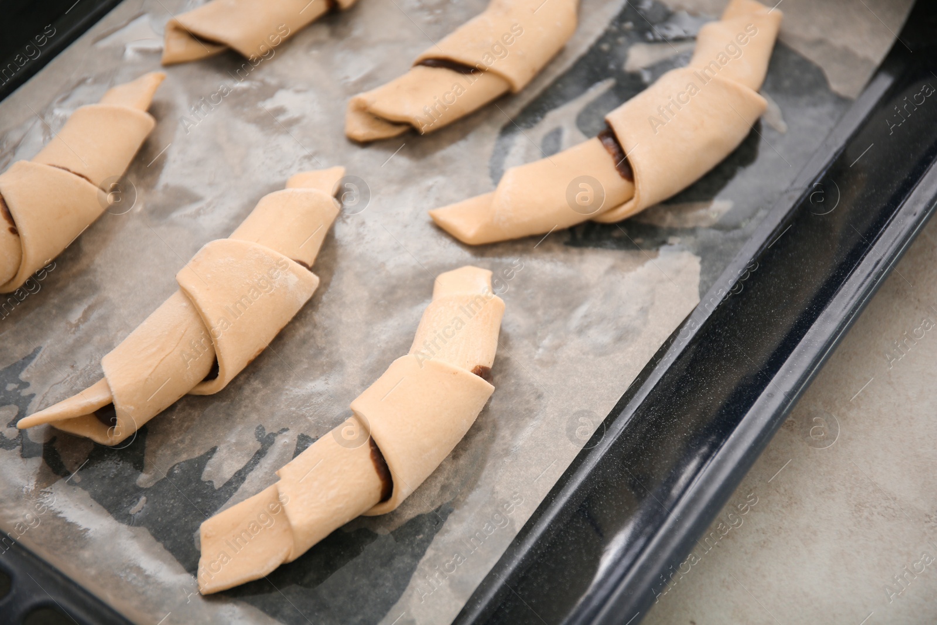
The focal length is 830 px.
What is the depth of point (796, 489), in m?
0.254
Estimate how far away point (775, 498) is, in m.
0.254
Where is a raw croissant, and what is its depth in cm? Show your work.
Pixel: (211, 316)
Edges: (76, 434), (343, 173)
Size in the image = sqrt((343 - 76)^2 + (434 - 173)^2) = 373 px
True size ≈ 11.0 cm
Distance = focal length * true size / size in the image = 830 * 11.0 / 373 = 24.5 cm
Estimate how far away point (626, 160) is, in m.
0.276
